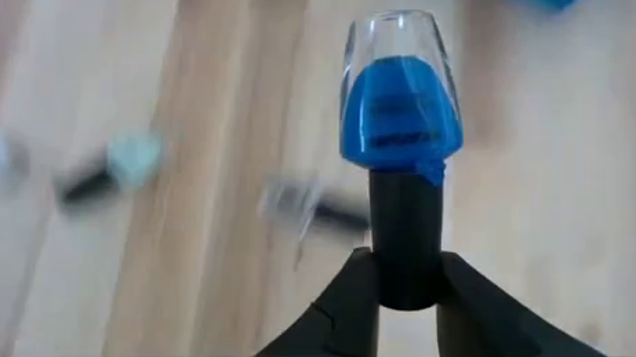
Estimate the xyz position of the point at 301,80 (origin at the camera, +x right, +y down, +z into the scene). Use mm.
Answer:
(-9, -59, 275)

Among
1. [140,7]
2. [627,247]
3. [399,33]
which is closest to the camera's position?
[399,33]

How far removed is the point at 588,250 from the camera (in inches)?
9.47

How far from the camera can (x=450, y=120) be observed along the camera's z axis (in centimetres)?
8.8

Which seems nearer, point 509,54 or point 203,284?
point 203,284

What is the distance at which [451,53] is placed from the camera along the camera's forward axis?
0.909 feet

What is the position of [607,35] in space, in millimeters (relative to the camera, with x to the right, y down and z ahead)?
(192, -96, 278)

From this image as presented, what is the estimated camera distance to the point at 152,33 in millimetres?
287

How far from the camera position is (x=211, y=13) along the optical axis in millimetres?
290

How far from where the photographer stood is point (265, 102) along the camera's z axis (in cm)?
27.1

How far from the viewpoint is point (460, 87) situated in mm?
270

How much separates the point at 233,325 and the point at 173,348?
0.032 meters

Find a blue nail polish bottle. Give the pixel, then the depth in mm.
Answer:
(400, 108), 87 mm

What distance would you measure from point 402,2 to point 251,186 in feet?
0.503

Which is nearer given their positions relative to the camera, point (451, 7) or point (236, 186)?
point (236, 186)

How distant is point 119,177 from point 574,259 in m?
0.262

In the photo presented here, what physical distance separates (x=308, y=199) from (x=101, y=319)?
0.124 meters

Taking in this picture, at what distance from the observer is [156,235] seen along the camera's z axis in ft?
0.827
